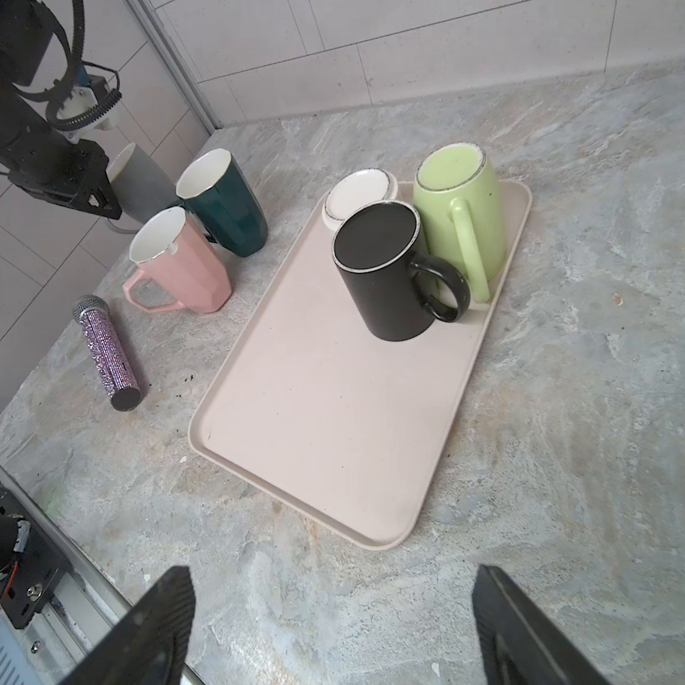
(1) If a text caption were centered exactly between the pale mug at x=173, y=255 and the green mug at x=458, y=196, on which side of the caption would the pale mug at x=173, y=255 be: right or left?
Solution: left
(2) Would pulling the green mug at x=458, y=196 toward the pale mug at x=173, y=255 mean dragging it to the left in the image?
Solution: yes
